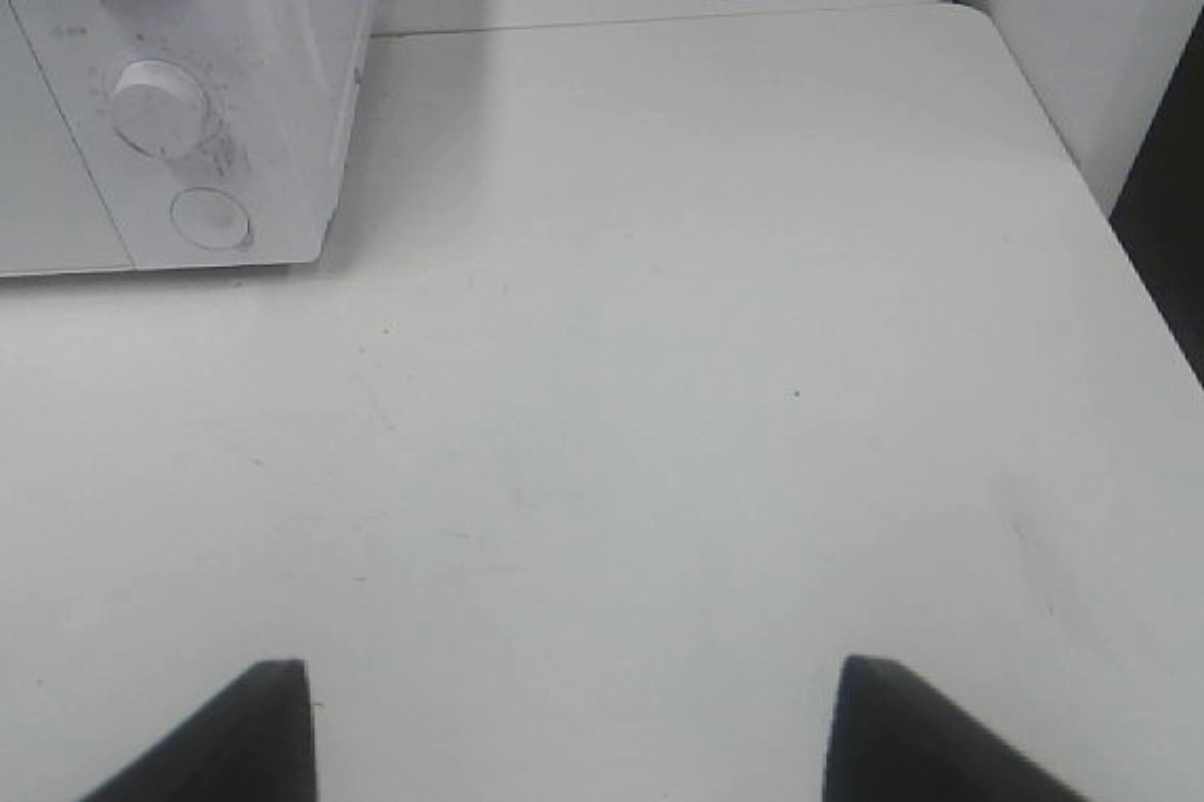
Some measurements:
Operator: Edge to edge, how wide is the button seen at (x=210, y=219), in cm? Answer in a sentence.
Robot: The button seen at (x=210, y=219) has a width of 3.5cm.
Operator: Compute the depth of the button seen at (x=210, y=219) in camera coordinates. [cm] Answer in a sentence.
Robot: In camera coordinates, the button seen at (x=210, y=219) has a depth of 50.1cm.
